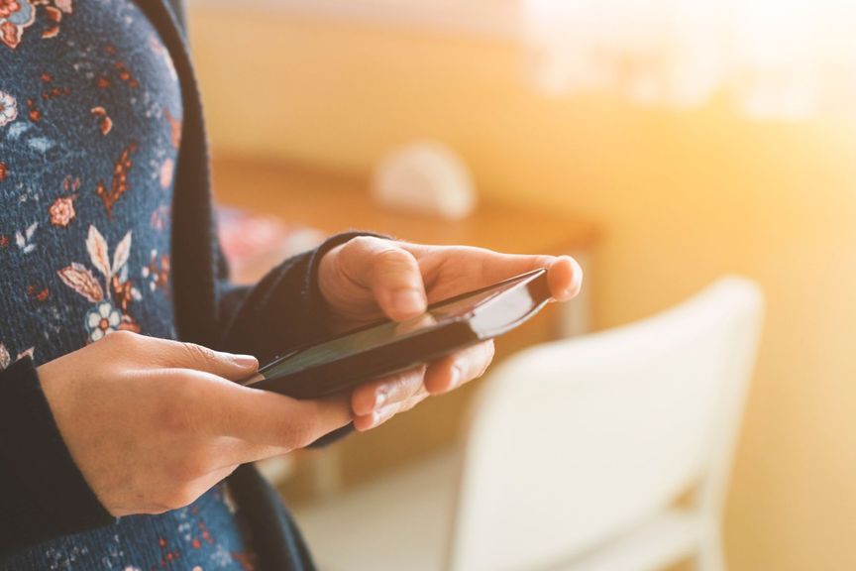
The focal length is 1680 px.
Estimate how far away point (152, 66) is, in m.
0.815
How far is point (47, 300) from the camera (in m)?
0.749
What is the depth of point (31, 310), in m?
0.744
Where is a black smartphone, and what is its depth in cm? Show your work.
Pixel: (405, 339)
Opposite edges: (247, 385), (548, 290)
Span in pixels = √((548 - 247)² + (385 - 290)²) = 316 px
Actual span ≈ 12.5 cm
Depth = focal length × actual span / span in pixels = 1680 × 12.5 / 316 = 66.5 cm
